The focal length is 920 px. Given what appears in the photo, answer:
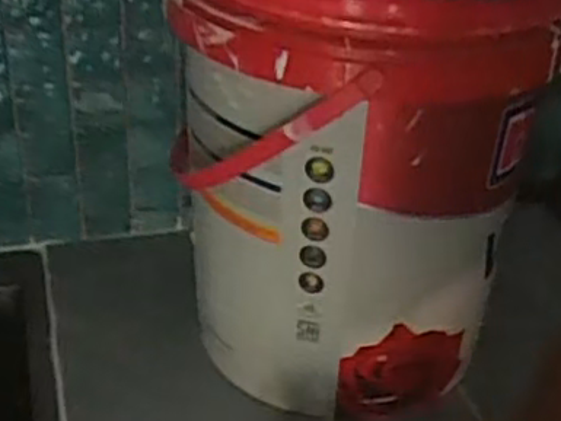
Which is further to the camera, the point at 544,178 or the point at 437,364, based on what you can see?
the point at 544,178

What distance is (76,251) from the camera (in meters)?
0.968

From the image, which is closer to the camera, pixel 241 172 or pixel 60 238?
pixel 241 172

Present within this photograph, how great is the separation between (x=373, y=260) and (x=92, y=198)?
38.9cm

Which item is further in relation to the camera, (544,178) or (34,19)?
(544,178)

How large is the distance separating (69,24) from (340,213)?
35.2 cm

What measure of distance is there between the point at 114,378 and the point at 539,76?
43.2cm

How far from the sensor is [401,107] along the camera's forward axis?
603mm

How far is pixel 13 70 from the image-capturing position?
0.880 meters

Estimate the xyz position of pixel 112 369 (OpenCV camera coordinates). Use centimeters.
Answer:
(-14.3, 13.7, 80.2)

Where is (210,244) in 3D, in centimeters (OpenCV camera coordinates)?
(-6.2, 3.0, 83.4)

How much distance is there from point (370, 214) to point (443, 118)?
3.54 inches

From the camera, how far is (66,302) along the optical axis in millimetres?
886

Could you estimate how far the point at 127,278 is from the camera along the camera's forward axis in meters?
0.940

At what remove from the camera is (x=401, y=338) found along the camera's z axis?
734mm

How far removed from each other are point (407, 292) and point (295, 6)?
24.8 centimetres

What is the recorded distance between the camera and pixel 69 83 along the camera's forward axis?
897mm

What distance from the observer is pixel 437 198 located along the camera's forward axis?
2.229 feet

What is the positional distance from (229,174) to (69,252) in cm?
34.9

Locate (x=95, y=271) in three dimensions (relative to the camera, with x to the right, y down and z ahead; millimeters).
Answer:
(-185, 62, 943)

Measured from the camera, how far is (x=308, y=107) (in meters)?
0.620

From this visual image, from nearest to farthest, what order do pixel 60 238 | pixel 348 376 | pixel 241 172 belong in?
pixel 241 172
pixel 348 376
pixel 60 238

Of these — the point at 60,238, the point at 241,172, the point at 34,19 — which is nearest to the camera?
the point at 241,172
